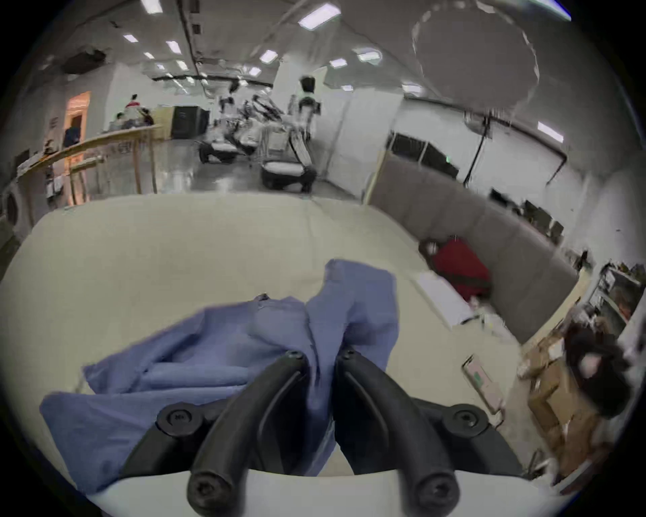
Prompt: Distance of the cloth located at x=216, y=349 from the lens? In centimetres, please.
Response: It's about 22 cm away.

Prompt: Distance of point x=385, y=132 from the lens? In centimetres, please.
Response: It's about 216 cm away.

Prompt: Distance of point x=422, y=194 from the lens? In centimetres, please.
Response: It's about 81 cm away.

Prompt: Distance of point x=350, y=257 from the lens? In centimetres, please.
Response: It's about 54 cm away.

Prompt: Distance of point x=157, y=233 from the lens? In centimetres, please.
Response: It's about 38 cm away.

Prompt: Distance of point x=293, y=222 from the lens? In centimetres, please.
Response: It's about 61 cm away.

